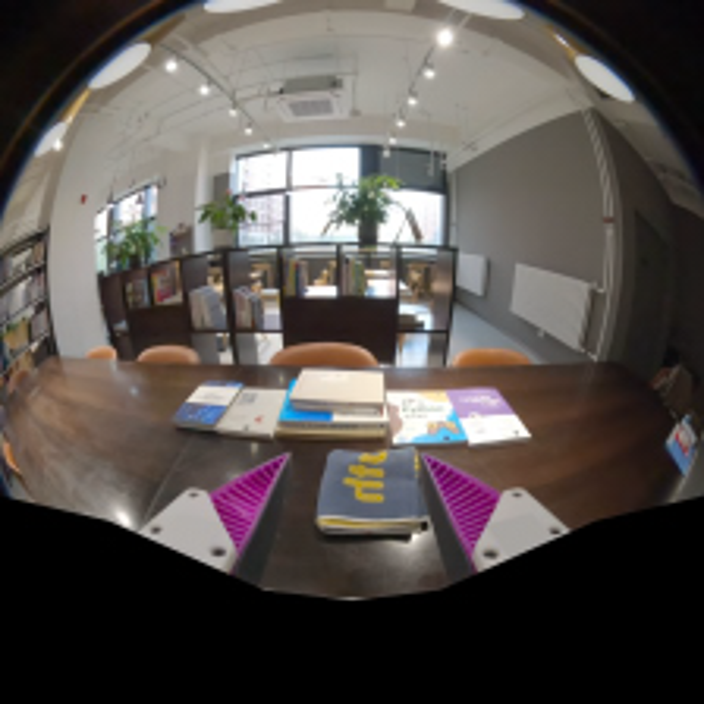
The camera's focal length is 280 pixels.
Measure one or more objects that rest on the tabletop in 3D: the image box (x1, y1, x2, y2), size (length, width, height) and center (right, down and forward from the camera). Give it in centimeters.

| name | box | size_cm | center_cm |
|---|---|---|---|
| dark gray book | [317, 446, 427, 534] | [18.5, 16.8, 4.7] | [3.4, 25.5, 45.4] |

